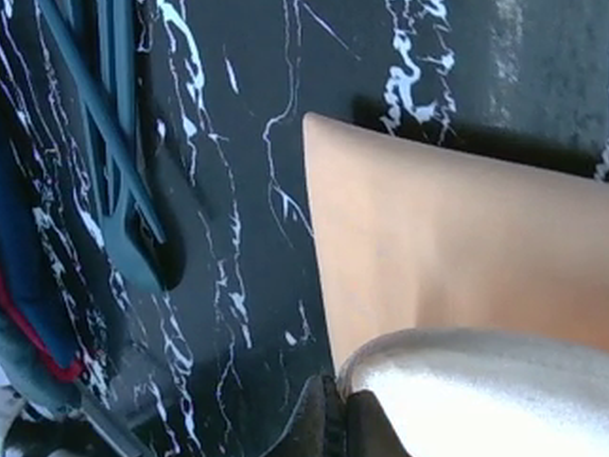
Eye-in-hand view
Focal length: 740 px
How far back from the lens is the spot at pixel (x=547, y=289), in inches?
5.6 inches
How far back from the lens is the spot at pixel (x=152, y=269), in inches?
12.7 inches
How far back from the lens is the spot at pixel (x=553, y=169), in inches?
6.0 inches
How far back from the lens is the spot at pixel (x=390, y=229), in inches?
7.0 inches
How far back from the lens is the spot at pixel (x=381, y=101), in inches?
7.2 inches
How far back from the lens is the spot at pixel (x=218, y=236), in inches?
11.1 inches
